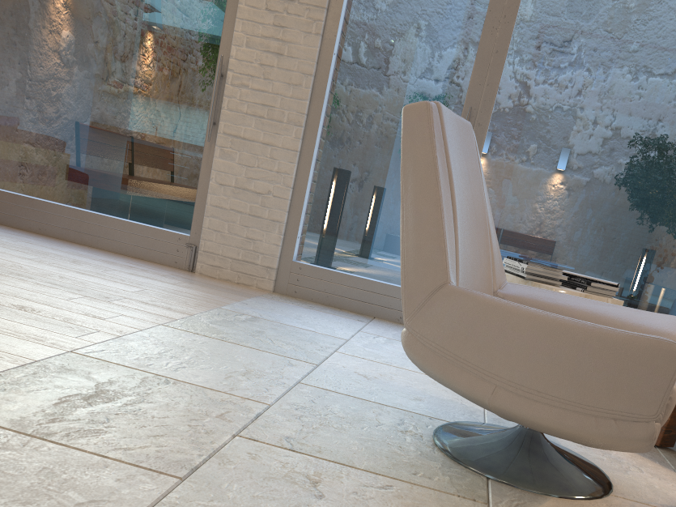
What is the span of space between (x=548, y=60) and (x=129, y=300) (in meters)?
2.76

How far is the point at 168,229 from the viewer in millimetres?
4864

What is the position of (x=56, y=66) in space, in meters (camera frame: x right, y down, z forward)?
(-1.83, -1.19, 4.97)

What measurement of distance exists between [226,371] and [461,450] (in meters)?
0.90

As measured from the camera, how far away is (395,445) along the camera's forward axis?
6.76ft

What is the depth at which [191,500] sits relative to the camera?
55.7 inches

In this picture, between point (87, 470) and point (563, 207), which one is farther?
point (563, 207)

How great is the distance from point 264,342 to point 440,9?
2.45 meters

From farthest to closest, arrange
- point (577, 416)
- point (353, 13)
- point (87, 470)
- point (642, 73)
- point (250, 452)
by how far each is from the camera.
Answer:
point (353, 13), point (642, 73), point (250, 452), point (577, 416), point (87, 470)

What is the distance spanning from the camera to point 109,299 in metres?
3.31

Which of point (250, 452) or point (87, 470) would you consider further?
point (250, 452)

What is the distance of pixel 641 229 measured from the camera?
430 centimetres

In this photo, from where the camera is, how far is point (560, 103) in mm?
4378

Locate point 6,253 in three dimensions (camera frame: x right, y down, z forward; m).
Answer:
(-1.80, 0.01, 3.94)

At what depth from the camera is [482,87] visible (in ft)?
14.4

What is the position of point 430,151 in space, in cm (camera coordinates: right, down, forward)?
(26, -28, 209)

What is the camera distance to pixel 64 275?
3646mm

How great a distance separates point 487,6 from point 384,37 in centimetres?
61

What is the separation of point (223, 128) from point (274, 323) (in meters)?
1.59

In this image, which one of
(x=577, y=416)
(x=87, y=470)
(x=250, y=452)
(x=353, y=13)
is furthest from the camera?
(x=353, y=13)

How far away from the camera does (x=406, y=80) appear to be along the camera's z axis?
4545mm

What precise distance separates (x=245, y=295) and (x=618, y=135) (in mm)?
2384

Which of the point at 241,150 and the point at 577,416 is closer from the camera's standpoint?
the point at 577,416
